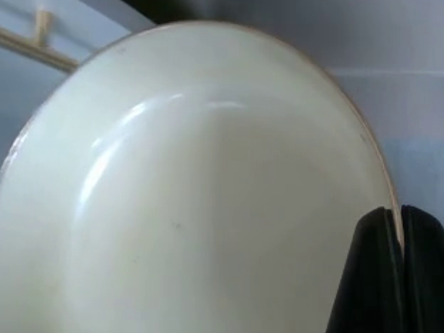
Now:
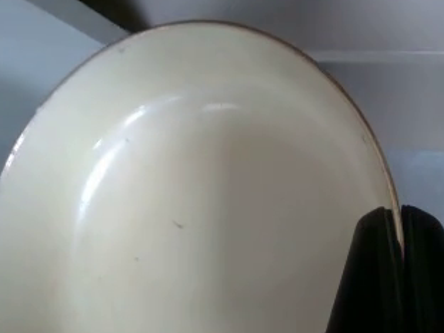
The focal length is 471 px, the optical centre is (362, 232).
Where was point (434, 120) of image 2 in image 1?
[426, 113]
